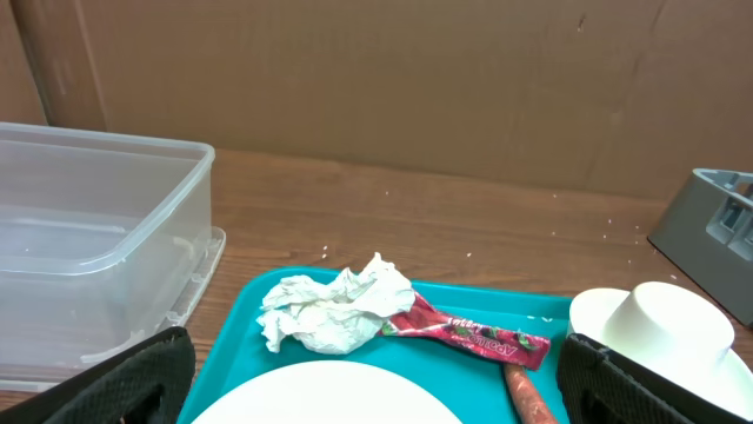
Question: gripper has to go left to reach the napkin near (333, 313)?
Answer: Yes

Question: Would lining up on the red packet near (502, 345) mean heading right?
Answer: Yes

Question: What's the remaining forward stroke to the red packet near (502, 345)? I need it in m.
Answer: About 0.142 meters

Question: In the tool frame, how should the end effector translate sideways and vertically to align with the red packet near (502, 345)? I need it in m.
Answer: Right 0.094 meters, then down 0.142 meters

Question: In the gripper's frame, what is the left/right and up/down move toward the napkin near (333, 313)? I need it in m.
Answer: Left 0.032 meters, then down 0.114 meters

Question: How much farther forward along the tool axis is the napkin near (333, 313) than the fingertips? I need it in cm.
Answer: About 14.4 centimeters

